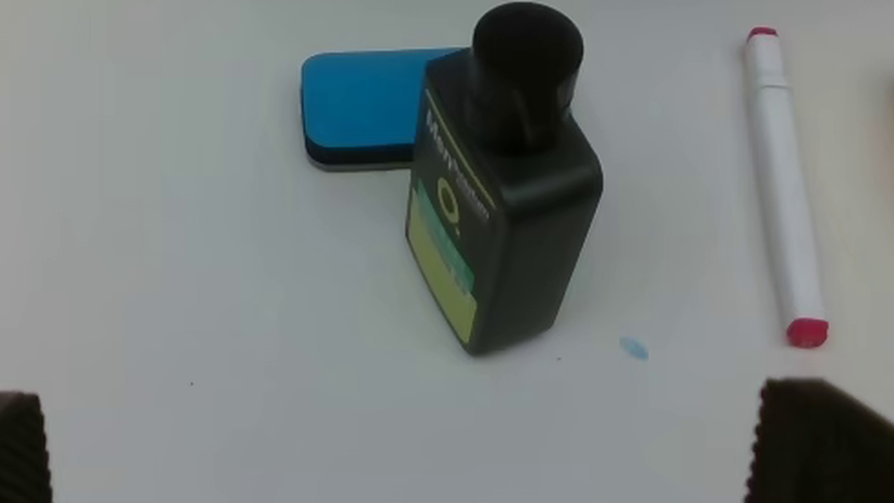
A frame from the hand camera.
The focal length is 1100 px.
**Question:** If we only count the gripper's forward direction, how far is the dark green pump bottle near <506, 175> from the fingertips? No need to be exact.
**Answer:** 19 centimeters

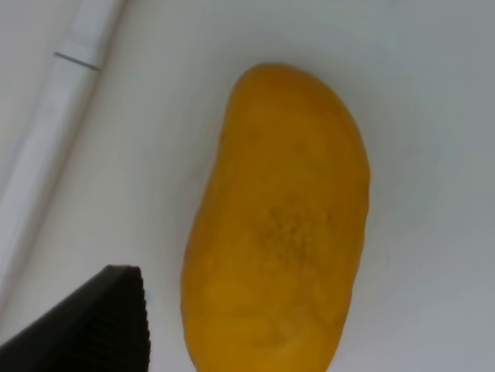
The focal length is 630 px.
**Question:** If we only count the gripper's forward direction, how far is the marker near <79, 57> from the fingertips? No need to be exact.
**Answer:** 12 centimeters

